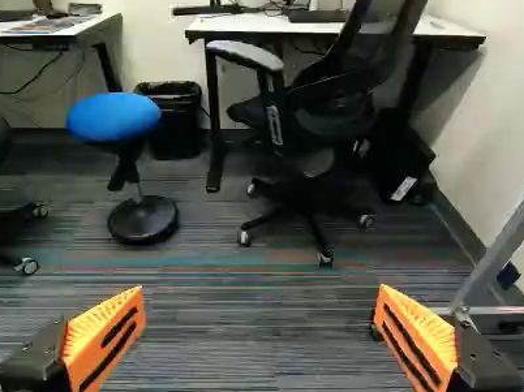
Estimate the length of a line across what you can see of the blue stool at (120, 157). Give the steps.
Physical span ≈ 60.6 cm
Endpoints: (108, 92), (136, 243)
Span in pixels = √((136 - 108)² + (243 - 92)²) = 154 px
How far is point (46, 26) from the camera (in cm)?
131.6
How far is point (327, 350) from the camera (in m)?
1.04
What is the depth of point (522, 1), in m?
1.09
